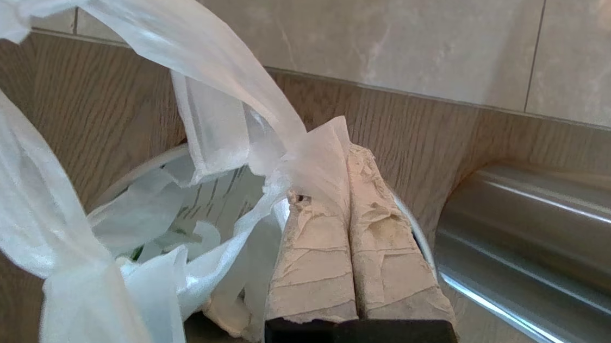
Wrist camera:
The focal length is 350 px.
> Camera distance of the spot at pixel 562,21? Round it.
roughly 58 cm
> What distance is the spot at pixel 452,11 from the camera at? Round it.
roughly 53 cm
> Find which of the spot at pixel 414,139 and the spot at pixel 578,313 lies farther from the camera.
the spot at pixel 414,139
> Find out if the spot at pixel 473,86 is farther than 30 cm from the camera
yes
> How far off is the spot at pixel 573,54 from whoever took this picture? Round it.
roughly 59 cm
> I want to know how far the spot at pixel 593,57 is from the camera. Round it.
roughly 60 cm
